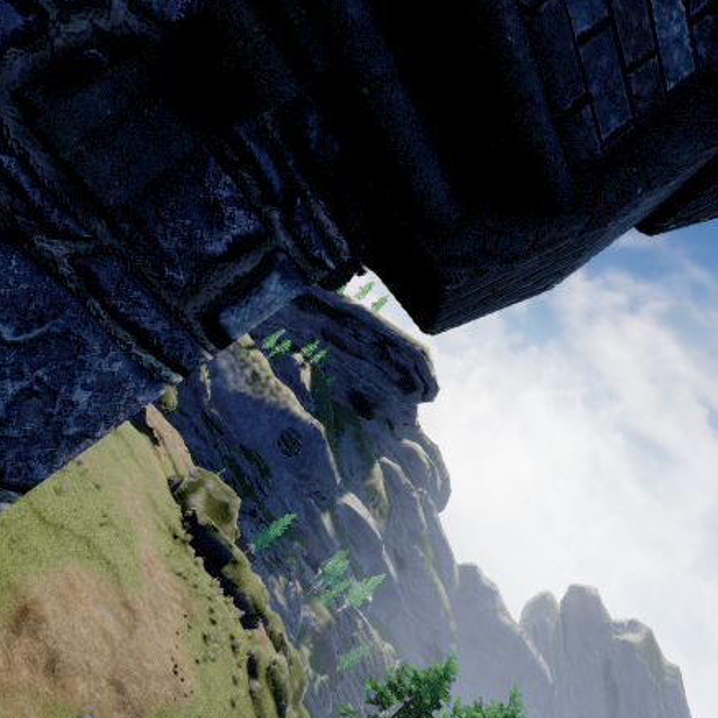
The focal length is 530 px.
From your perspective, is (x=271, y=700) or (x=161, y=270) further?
(x=271, y=700)

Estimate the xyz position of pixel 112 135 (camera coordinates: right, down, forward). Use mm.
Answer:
(-765, -695, 1528)

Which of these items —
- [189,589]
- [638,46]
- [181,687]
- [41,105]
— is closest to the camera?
[41,105]

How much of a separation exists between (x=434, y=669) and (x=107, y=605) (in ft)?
63.1

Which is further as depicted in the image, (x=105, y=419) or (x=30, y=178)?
(x=105, y=419)

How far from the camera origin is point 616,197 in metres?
1.86

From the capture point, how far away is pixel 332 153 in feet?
6.50

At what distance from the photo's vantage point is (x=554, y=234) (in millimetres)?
1847

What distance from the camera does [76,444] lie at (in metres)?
2.21

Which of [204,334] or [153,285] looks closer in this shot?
[153,285]

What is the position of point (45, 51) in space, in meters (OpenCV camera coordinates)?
(-0.97, -0.95, 1.49)

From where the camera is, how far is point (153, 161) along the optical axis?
1620mm

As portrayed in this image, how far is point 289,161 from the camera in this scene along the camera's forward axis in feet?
6.33

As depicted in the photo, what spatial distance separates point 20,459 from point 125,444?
54072 mm

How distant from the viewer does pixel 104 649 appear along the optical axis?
2435cm

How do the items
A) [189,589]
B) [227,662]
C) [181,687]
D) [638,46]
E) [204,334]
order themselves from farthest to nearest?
[189,589] > [227,662] > [181,687] > [204,334] > [638,46]

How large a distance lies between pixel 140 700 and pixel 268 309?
95.8ft

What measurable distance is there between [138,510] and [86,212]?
4433 centimetres

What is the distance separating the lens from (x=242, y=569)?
46.4 m

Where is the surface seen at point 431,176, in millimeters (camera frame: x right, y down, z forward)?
(238, -618, 1723)

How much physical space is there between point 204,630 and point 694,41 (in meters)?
39.8

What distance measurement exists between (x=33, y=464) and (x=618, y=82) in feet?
8.71

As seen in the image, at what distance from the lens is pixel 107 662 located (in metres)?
24.0
